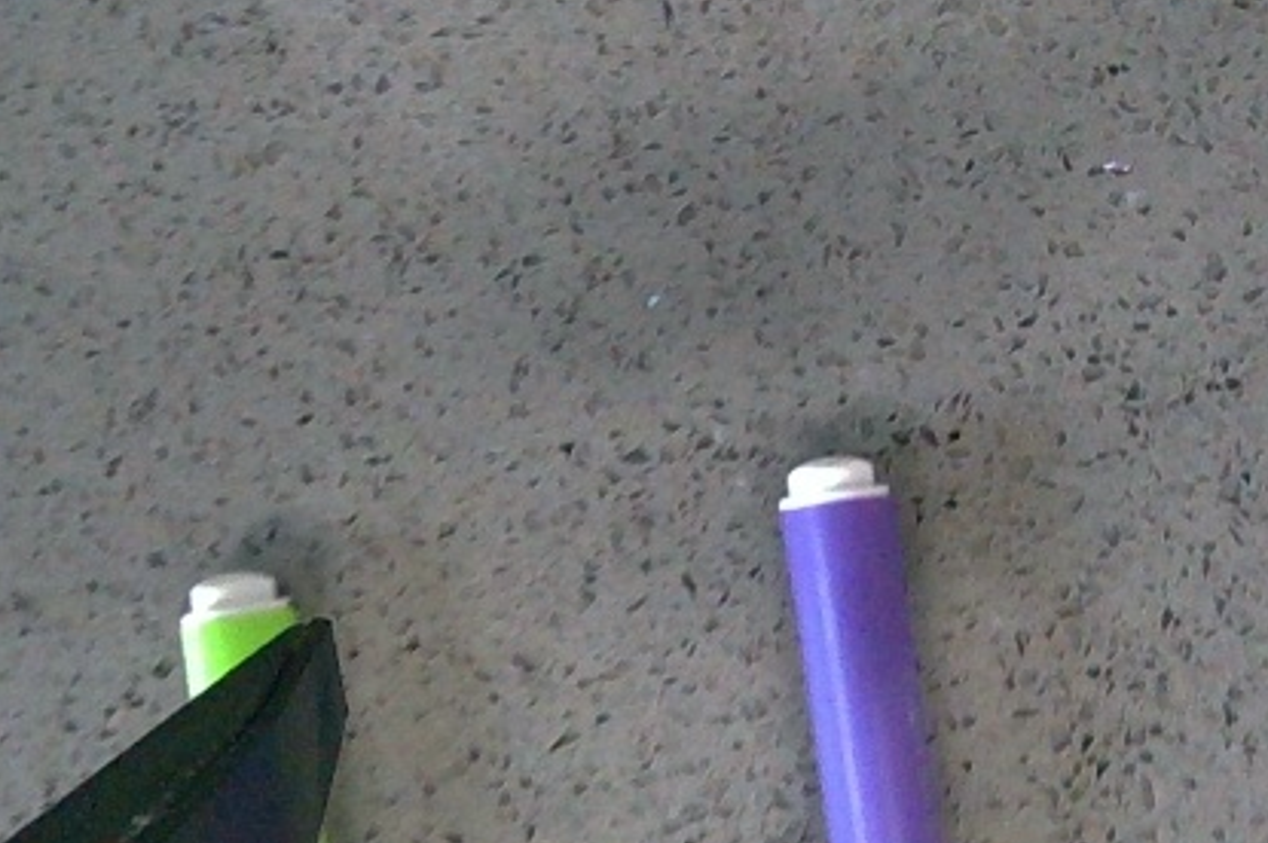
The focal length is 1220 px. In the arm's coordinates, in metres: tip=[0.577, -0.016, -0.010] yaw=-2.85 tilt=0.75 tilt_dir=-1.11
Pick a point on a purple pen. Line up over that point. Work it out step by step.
Purple pen: at (875, 798)
Going straight down, the gripper lands at: (834, 679)
Error right in the image ≈ 0.005 m
Error up in the image ≈ -0.015 m
Image right, in the arm's axes = (cos(yaw), sin(yaw)) = (cos(-2.85), sin(-2.85)) = (-0.958, -0.287)
Image up, in the arm's axes = (-sin(yaw), cos(yaw)) = (0.287, -0.958)
Move = error right × image right + error up × image up = 0.005 × (-0.958, -0.287) + (-0.015) × (0.287, -0.958) = (-0.009, 0.013) m
New position = tip + move = (0.577, -0.016) + (-0.009, 0.013) = (0.568, -0.003) m
Length of the move = √((-0.009)² + 0.013²) = 0.016 m
Lined up before the move (within 0.02 m)? 0.016 < 0.02, so yes
